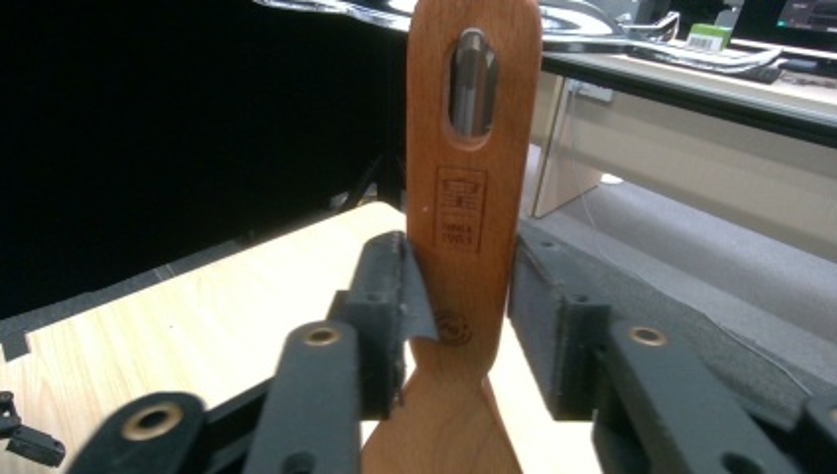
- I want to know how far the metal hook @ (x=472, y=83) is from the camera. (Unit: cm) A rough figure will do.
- Its depth is about 8 centimetres.
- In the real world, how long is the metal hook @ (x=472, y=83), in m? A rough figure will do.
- About 0.02 metres, I think.
